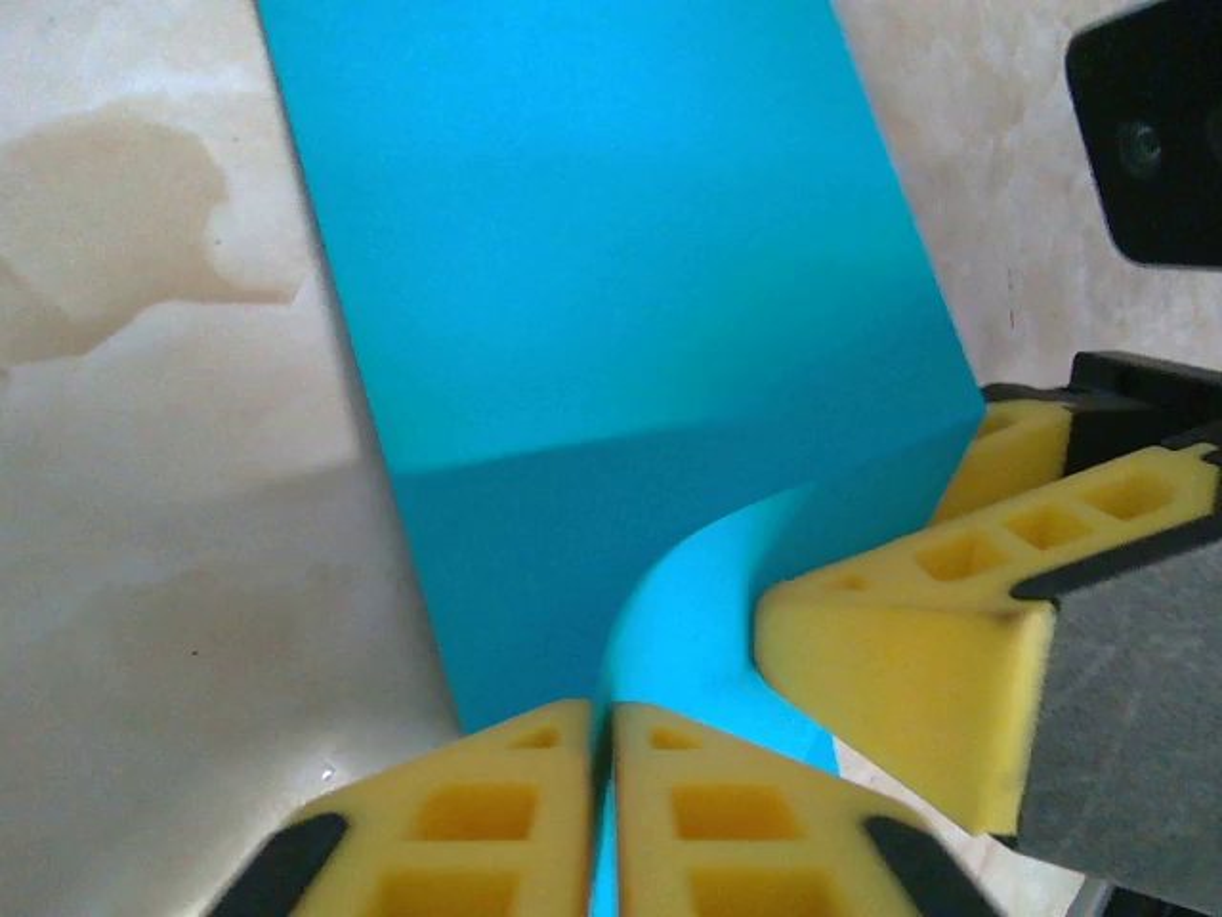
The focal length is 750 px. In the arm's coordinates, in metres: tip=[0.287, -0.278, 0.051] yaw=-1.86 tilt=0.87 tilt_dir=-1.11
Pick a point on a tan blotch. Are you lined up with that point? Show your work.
Tan blotch: pixel (115, 230)
Where the gripper would land if lowered straight down: (482, 700)
Offset right in the image ~ -0.051 m
Offset up in the image ~ 0.063 m
Image right, in the arm's axes = (cos(yaw), sin(yaw)) = (cos(-1.86), sin(-1.86)) = (-0.285, -0.958)
Image up, in the arm's axes = (-sin(yaw), cos(yaw)) = (0.958, -0.285)
Move = offset right * image right + offset up * image up = -0.051 * (-0.285, -0.958) + 0.063 * (0.958, -0.285) = (0.075, 0.031) m
New position = tip + move = (0.287, -0.278) + (0.075, 0.031) = (0.362, -0.247) m
Length of the move = sqrt(0.075**2 + 0.031**2) = 0.081 m
Lined up (within 0.02 m)? 0.081 >= 0.02, so no
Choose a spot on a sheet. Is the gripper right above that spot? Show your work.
Sheet: pixel (611, 287)
Where the gripper would land if lowered straight down: (482, 700)
Offset right in the image ~ 0.013 m
Offset up in the image ~ 0.064 m
Image right, in the arm's axes = (cos(yaw), sin(yaw)) = (cos(-1.86), sin(-1.86)) = (-0.285, -0.958)
Image up, in the arm's axes = (-sin(yaw), cos(yaw)) = (0.958, -0.285)
Move = offset right * image right + offset up * image up = 0.013 * (-0.285, -0.958) + 0.064 * (0.958, -0.285) = (0.058, -0.031) m
New position = tip + move = (0.287, -0.278) + (0.058, -0.031) = (0.345, -0.309) m
Length of the move = sqrt(0.058**2 + (-0.031)**2) = 0.066 m
Lined up (within 0.02 m)? 0.066 >= 0.02, so no
